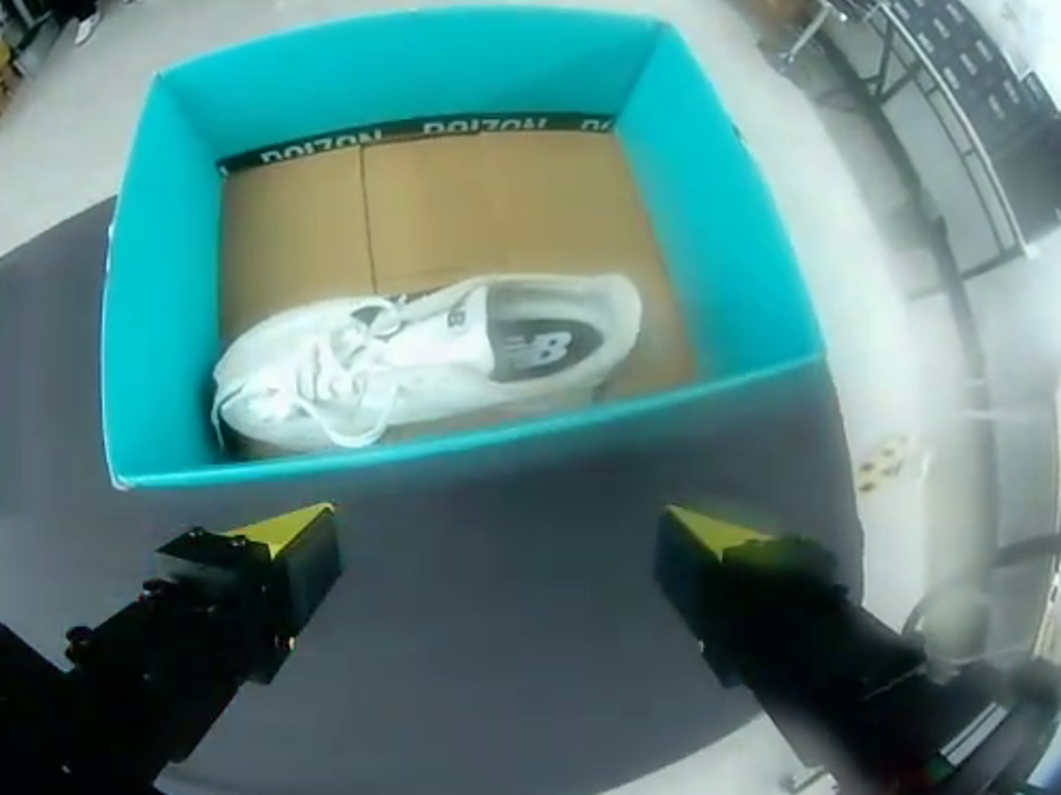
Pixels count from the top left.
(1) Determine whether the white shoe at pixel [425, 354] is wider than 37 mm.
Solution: Yep
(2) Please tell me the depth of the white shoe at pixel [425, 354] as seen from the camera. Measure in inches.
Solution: 9.4
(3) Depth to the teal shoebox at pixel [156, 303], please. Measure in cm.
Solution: 22.2
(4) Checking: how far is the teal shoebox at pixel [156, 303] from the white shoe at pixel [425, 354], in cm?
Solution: 18.1
